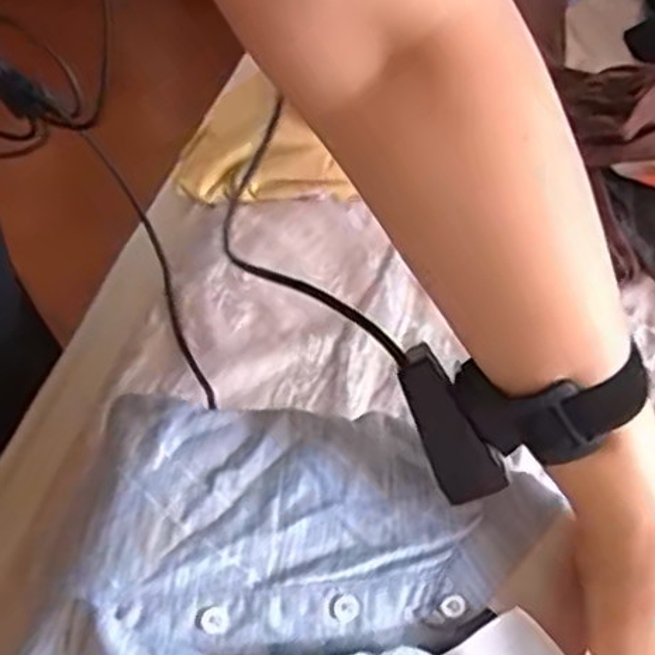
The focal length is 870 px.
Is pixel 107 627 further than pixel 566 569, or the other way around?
pixel 566 569

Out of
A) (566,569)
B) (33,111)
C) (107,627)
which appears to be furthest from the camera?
(33,111)

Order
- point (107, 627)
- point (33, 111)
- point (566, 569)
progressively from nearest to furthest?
point (107, 627) < point (566, 569) < point (33, 111)

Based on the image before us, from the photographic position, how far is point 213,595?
37.3cm

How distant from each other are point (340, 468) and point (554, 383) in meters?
0.122

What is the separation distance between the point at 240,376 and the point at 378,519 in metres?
0.214

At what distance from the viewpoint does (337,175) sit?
26.34 inches

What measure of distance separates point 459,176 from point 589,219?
0.193ft

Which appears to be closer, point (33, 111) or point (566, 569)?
point (566, 569)

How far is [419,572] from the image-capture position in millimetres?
388

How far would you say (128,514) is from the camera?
0.383 metres

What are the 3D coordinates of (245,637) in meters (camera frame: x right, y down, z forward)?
(-0.034, 0.133, 0.373)

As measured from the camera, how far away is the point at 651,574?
0.345 meters

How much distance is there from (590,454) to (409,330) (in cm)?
27.0

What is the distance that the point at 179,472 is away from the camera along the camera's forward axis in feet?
1.296

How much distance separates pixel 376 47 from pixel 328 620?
24.0 centimetres

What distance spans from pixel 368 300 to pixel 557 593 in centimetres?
28.4

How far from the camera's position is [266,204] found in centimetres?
67.5

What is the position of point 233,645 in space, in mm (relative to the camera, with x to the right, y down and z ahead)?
(-40, 137, 372)

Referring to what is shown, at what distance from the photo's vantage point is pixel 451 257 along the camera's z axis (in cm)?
31.8

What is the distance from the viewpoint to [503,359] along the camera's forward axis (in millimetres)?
333

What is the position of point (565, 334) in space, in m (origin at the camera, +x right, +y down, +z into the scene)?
(0.090, 0.003, 0.321)
